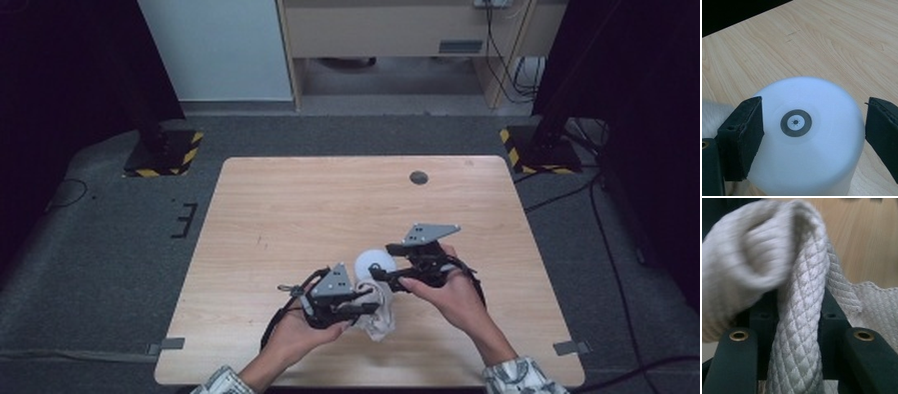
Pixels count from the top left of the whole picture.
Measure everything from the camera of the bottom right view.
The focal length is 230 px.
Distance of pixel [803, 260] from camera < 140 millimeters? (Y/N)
Y.
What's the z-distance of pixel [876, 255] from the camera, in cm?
Approximately 30.5 centimeters.
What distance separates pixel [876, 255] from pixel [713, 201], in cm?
Approximately 24.8 centimeters.
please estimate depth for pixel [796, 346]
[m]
Approximately 0.065 meters.
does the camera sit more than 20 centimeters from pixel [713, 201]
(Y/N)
N.
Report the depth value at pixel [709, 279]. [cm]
Approximately 6.3 centimeters.
